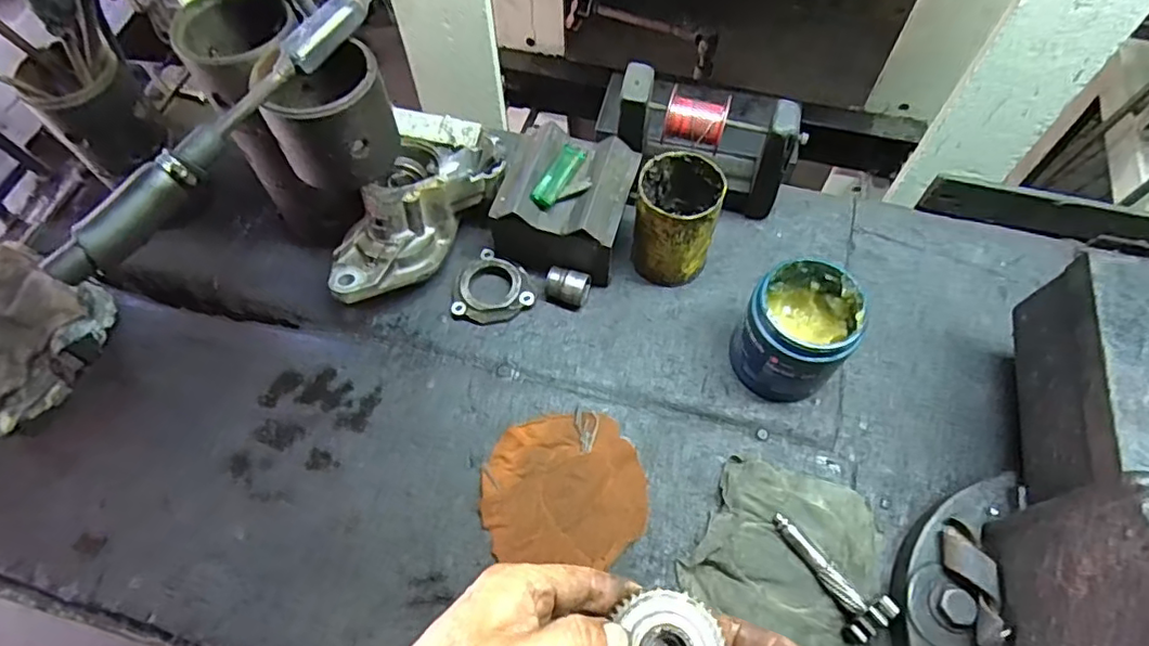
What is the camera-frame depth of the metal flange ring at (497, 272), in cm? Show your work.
Edge pixels: (452, 293), (535, 293)
Actual size across the view: about 8.2 cm
Size in the image = 535 - 452 = 83 px
Focal length: about 610 px
Distance from the camera = focal length * actual size / size in the image = 610 * 8.2 / 83 = 60.3 cm
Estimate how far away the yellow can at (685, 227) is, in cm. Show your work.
Edge pixels: (691, 151), (653, 284)
Actual size across the view: about 13.2 cm
Size in the image = sqrt((691 - 653)^2 + (284 - 151)^2) = 138 px
Distance from the camera = focal length * actual size / size in the image = 610 * 13.2 / 138 = 58.3 cm
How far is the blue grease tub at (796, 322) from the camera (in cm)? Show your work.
Edge pixels: (796, 259), (796, 402)
Actual size across the view: about 12.4 cm
Size in the image = 402 - 259 = 143 px
Distance from the camera = focal length * actual size / size in the image = 610 * 12.4 / 143 = 52.9 cm
